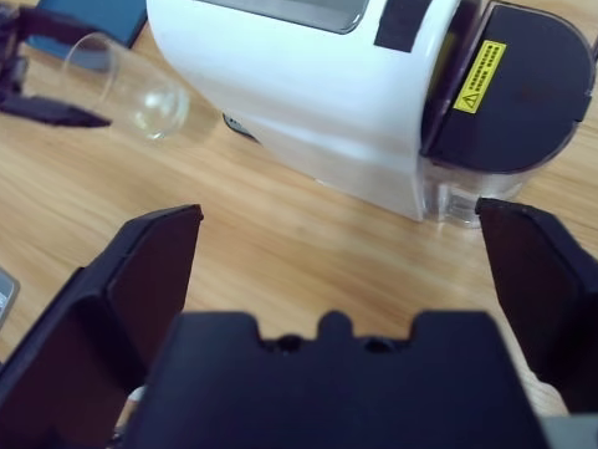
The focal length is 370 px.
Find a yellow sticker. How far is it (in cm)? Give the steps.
Location: (481, 77)
Edges: (464, 111), (495, 42)
Apparent size = sqrt((495 - 464)^2 + (111 - 42)^2) = 76 px
Actual size ≈ 4.6 cm
Depth = focal length * actual size / apparent size = 370 * 4.6 / 76 = 22.4 cm
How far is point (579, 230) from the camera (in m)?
0.330
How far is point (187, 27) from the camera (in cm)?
22.5
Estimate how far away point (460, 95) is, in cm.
21.1
